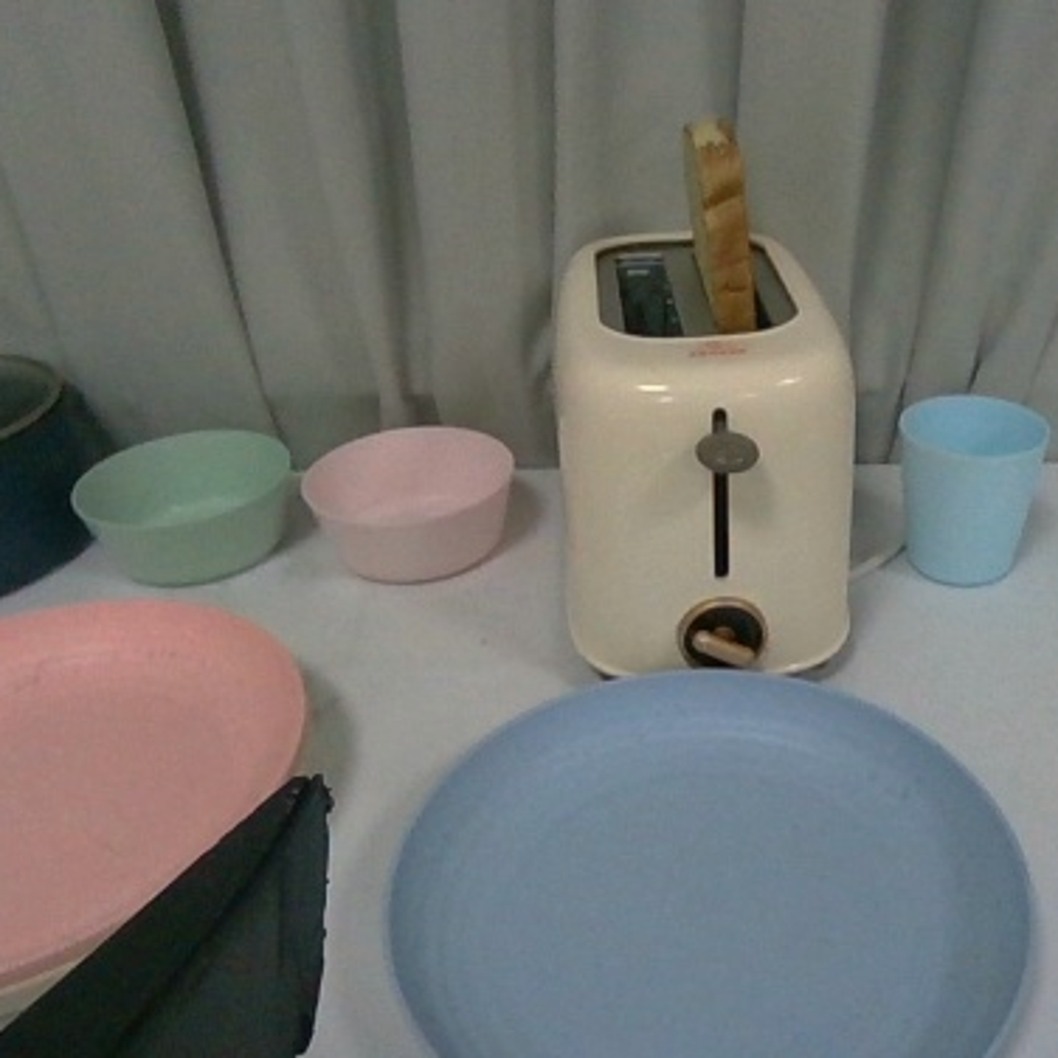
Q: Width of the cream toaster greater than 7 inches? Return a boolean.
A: false
